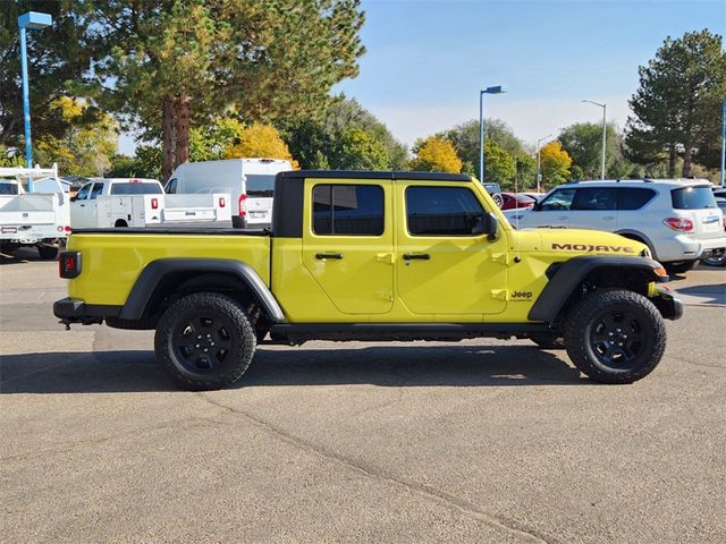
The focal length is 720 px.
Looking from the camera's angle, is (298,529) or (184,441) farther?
(184,441)

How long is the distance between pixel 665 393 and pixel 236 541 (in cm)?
396

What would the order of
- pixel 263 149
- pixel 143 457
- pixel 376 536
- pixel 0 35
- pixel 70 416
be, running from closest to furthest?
pixel 376 536 → pixel 143 457 → pixel 70 416 → pixel 0 35 → pixel 263 149

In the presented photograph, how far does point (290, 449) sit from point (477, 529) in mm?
1541

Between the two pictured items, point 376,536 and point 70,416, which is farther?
point 70,416

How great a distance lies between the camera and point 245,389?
6.14 metres

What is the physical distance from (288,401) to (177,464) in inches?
57.6

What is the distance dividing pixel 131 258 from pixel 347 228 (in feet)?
5.97

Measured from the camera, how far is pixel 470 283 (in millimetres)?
6047

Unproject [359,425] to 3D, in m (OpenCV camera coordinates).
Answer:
(-0.03, 1.10, 5.12)

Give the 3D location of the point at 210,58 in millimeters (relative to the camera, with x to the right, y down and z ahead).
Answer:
(-5079, -7119, 23844)

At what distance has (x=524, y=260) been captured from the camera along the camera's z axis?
6078 mm

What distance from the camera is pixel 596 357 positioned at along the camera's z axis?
6.10 metres

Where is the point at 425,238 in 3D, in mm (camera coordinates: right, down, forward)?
(530, -282, 6035)

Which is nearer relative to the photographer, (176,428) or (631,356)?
(176,428)

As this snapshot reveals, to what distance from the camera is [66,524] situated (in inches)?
143

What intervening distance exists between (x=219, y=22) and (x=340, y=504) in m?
22.6

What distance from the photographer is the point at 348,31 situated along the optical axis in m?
30.3

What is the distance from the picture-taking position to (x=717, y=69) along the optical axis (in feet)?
199

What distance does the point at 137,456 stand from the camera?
179 inches

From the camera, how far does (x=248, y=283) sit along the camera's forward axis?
19.2ft

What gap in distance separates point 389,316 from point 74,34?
74.5ft

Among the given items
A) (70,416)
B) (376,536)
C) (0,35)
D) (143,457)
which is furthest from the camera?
(0,35)
